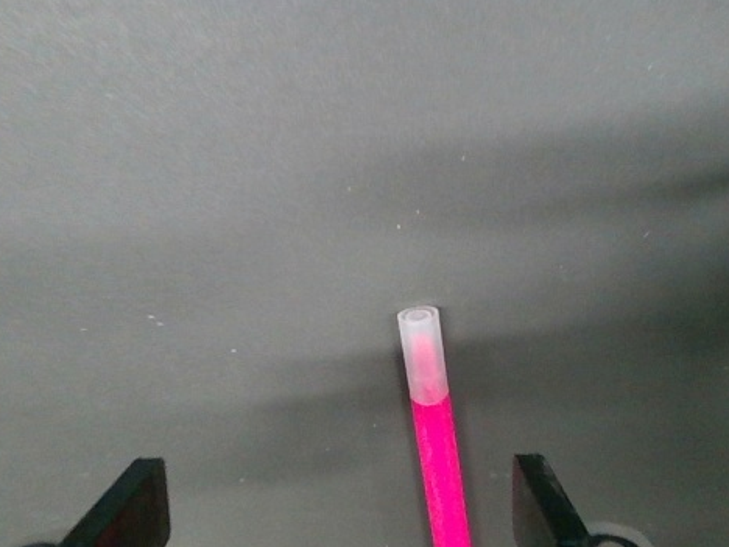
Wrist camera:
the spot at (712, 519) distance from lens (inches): 10.1
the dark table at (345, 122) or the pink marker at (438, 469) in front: dark table
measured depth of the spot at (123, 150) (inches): 8.4
